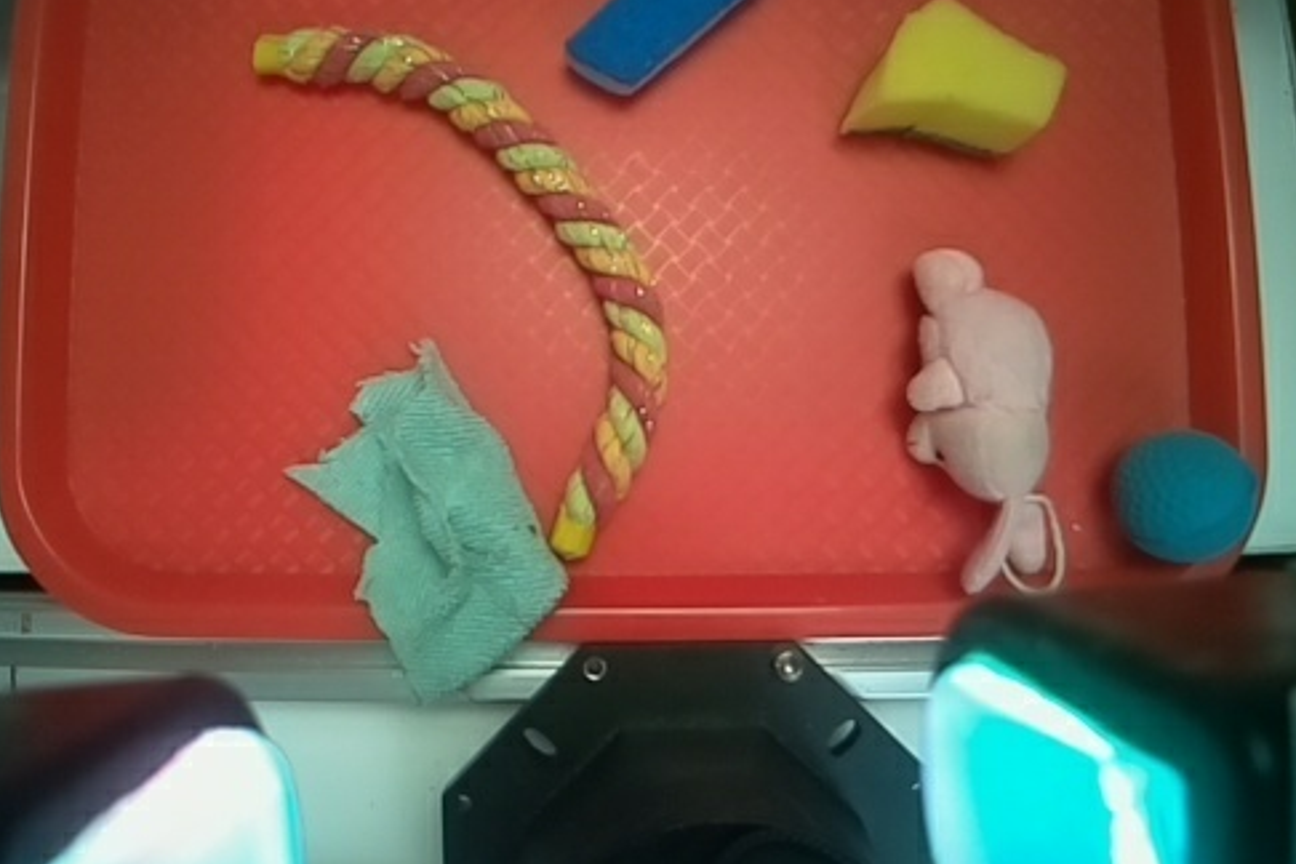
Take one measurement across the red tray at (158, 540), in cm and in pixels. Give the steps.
Real size ≈ 41.0 cm
Opposite edges: (4, 202), (1246, 202)
Apparent size = 1246 - 4 = 1242 px
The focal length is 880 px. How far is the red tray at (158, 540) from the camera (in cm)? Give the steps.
Depth = focal length * real size / apparent size = 880 * 41.0 / 1242 = 29.0 cm
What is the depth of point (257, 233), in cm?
28.5
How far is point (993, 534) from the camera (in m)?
0.268
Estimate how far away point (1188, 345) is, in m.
0.291
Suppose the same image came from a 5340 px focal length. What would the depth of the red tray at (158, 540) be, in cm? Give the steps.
Depth = focal length * real size / apparent size = 5340 * 41.0 / 1242 = 176.3 cm
